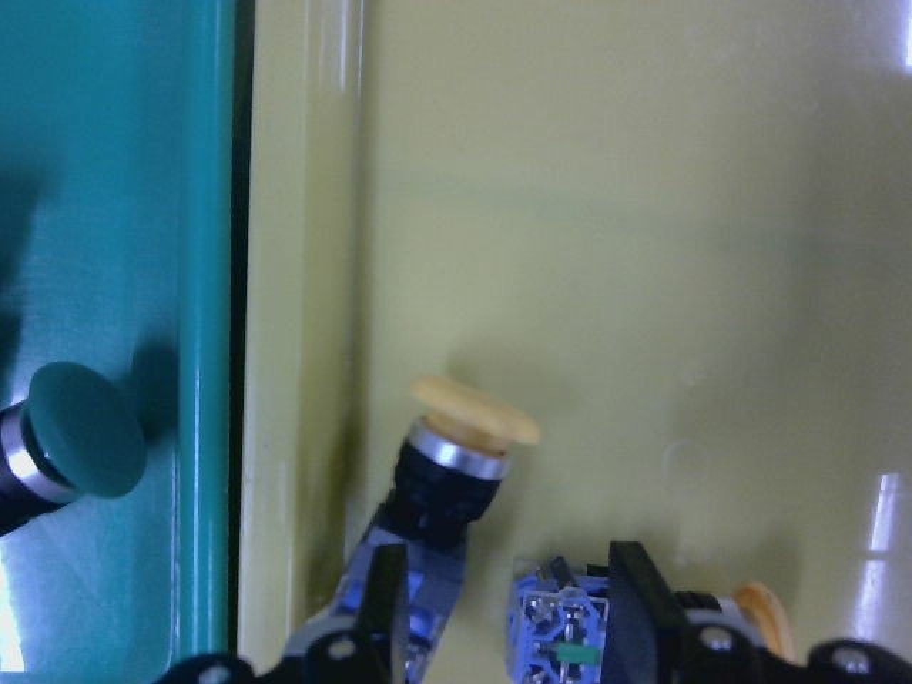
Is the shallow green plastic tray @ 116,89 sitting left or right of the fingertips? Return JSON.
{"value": "left"}
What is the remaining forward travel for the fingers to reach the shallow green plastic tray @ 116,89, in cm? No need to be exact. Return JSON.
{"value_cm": 5}
